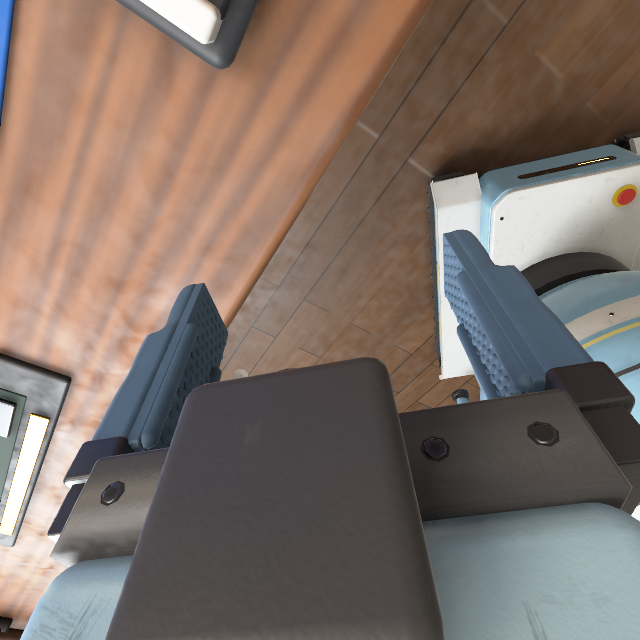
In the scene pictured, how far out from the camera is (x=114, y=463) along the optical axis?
0.259 ft

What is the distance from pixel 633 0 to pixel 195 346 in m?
1.133

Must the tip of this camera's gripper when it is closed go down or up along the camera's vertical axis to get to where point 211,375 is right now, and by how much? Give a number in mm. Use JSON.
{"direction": "down", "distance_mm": 34}

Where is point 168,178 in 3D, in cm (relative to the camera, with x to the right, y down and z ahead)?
(-9.8, -9.2, 24.9)

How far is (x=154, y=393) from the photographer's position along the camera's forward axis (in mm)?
109

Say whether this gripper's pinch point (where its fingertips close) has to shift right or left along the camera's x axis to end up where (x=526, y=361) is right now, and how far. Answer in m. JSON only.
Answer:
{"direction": "right", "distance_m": 0.045}

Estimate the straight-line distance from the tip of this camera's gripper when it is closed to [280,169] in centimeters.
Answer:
12.5

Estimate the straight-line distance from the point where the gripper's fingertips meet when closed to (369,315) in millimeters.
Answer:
1105

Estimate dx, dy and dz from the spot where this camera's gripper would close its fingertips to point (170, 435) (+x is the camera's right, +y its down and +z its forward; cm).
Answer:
(-4.6, 4.7, -4.7)

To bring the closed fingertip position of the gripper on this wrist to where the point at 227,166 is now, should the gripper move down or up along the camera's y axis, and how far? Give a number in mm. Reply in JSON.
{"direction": "up", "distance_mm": 85}

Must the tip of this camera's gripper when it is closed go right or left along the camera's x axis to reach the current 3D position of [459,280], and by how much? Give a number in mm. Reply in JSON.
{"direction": "right", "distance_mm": 42}

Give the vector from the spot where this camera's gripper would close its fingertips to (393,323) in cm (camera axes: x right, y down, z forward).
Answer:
(24.2, 2.5, 111.5)

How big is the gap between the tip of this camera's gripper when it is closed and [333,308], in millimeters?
1075

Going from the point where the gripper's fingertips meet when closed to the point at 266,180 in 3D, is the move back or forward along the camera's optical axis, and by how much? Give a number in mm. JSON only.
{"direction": "forward", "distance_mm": 93}

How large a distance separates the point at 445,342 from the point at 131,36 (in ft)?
3.518

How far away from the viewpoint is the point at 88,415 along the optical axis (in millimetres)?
394

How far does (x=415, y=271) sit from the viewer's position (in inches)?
45.33

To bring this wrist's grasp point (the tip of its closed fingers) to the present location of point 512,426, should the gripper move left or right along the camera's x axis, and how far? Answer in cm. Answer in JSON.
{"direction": "right", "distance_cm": 3.1}

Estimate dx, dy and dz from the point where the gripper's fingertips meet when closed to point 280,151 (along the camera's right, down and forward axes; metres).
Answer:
(-0.027, -0.092, 0.082)

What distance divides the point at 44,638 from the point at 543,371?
101 millimetres
